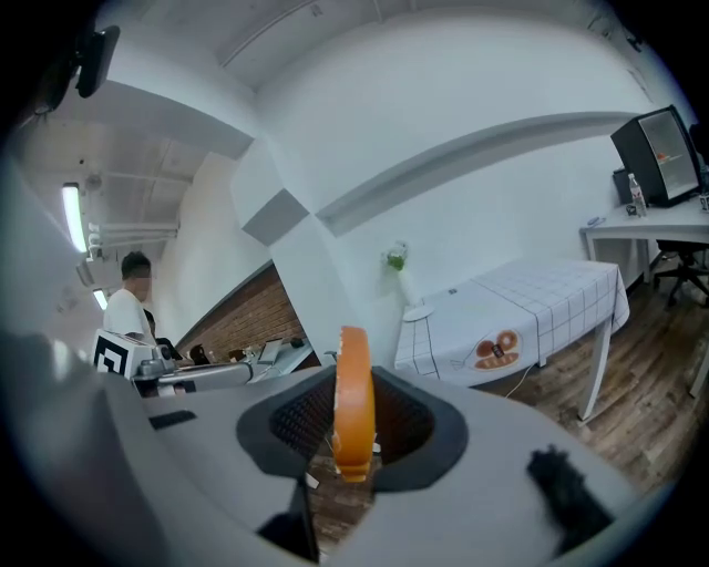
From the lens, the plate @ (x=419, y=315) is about 702 millimetres away.
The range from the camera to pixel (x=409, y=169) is 738 millimetres.
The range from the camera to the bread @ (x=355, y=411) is 83 millimetres.
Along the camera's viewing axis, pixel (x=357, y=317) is 885 millimetres out.
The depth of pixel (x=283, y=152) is 830 millimetres.
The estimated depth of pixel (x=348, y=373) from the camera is 99 millimetres.
